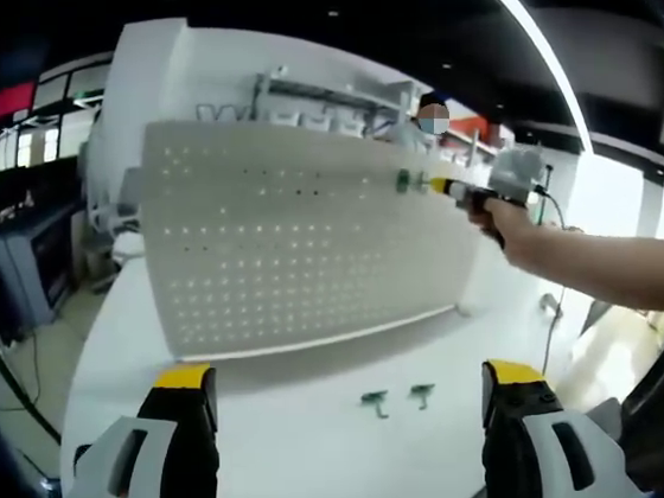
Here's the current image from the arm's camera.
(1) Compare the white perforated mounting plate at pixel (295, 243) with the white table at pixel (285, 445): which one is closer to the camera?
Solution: white table
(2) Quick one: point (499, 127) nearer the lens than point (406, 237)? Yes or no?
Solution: No.
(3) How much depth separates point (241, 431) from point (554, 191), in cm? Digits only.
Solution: 312.2
